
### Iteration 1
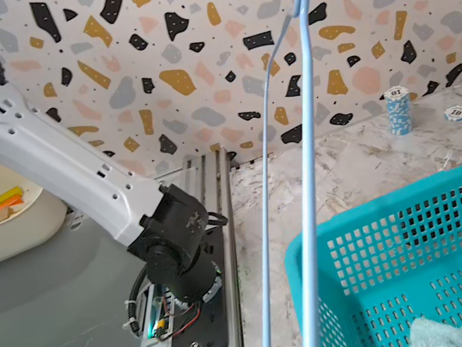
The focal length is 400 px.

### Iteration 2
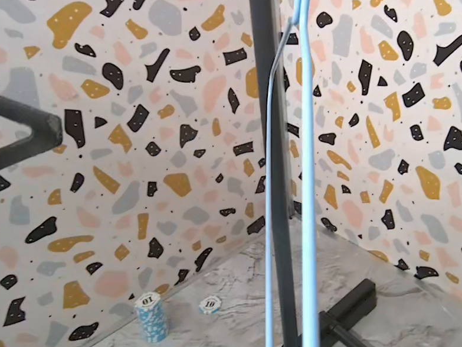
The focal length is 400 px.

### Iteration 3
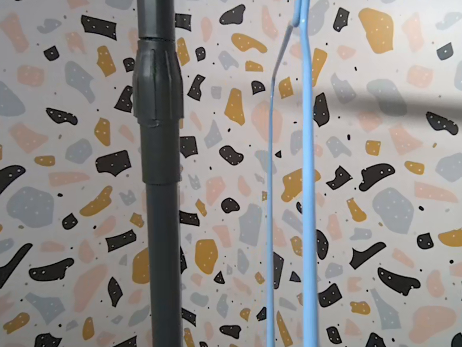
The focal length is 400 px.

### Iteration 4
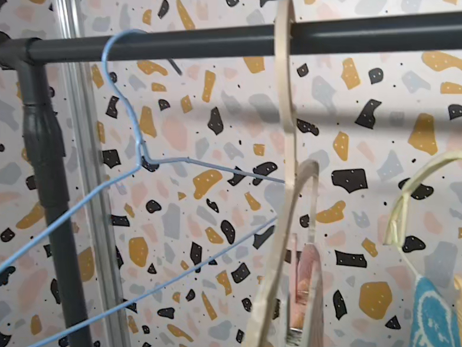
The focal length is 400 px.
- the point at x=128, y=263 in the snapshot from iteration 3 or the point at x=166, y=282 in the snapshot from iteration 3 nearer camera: point at x=166, y=282 in the snapshot from iteration 3
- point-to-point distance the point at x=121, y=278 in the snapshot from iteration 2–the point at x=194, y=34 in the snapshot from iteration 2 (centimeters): 45
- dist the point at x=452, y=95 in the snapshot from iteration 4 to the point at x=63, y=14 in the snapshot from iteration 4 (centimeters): 69
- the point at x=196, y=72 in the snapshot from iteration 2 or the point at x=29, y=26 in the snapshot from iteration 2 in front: point at x=29, y=26 in the snapshot from iteration 2
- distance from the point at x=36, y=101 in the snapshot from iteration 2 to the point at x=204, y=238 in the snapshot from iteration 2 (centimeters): 40
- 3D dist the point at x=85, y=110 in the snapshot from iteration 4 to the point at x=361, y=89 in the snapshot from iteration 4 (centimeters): 55
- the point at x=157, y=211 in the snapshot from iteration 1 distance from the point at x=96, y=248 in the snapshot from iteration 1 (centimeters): 30
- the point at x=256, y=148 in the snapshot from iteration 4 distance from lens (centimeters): 67
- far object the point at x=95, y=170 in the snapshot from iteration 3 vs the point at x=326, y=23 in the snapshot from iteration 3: point at x=95, y=170 in the snapshot from iteration 3
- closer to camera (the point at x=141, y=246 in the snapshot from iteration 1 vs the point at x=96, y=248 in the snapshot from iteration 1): point at x=141, y=246 in the snapshot from iteration 1
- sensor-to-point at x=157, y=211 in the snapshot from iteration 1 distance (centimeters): 48
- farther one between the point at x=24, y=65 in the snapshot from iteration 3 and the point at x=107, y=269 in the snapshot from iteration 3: point at x=107, y=269 in the snapshot from iteration 3
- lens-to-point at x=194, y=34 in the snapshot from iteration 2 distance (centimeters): 76
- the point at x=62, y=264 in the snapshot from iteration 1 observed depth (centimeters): 74
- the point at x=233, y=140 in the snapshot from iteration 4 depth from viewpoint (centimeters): 69
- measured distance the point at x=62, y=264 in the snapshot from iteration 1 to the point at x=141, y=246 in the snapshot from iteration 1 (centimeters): 32
